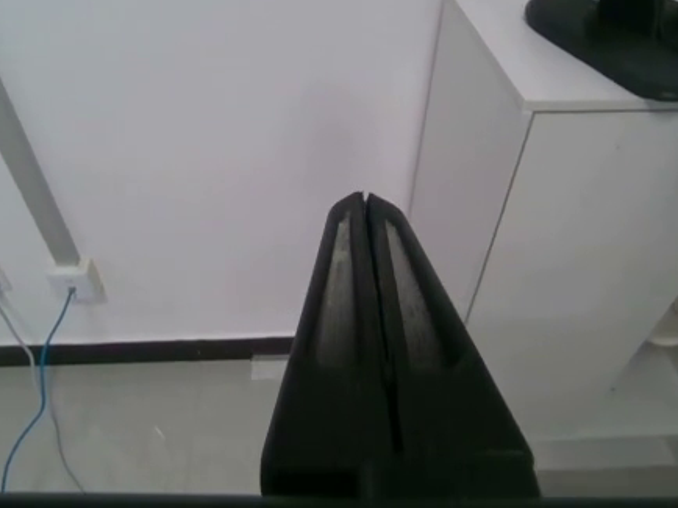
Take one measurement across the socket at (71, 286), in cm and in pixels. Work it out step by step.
Physical span ≈ 6.6 cm
Endpoints: (55, 291), (99, 278)
Apparent span = √((99 − 55)² + (291 − 278)²) = 46 px
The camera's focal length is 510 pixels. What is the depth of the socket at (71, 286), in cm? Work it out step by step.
Depth = focal length × physical span ÷ apparent span = 510 × 6.6 ÷ 46 = 73.2 cm
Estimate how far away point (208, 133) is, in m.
0.590
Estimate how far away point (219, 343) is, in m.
0.851
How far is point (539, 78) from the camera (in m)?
0.347
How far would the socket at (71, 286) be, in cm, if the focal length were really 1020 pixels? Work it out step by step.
Depth = focal length × physical span ÷ apparent span = 1020 × 6.6 ÷ 46 = 146.3 cm
